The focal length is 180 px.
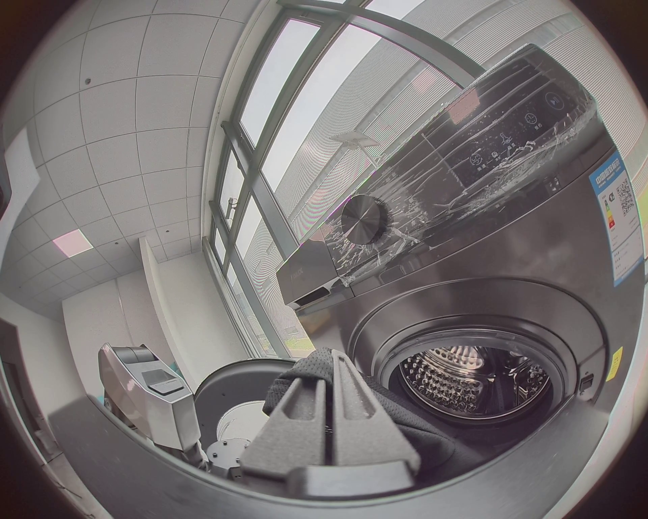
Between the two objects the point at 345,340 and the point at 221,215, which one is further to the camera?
the point at 221,215

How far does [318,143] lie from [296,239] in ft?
2.443

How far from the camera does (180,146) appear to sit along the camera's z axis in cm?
148.3

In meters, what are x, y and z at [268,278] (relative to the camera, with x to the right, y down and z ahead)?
(-0.666, 0.227, 2.000)

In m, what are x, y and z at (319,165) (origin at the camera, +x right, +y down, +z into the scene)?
(-0.037, -0.608, 1.059)

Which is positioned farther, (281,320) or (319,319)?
(281,320)

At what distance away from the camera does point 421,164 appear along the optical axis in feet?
0.481

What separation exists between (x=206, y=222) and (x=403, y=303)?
12.488 ft

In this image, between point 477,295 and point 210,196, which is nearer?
point 477,295

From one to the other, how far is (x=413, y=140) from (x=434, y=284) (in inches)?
6.08

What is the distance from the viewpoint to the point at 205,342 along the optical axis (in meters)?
2.768

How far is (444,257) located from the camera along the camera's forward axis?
6.14 inches

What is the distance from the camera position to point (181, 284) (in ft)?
9.921

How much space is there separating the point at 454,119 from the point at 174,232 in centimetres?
390.8

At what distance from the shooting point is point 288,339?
218.6 centimetres

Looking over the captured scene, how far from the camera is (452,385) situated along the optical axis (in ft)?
1.119

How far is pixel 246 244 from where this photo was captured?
7.287ft

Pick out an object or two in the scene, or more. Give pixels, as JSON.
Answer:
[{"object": "windows", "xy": [284, 135]}]
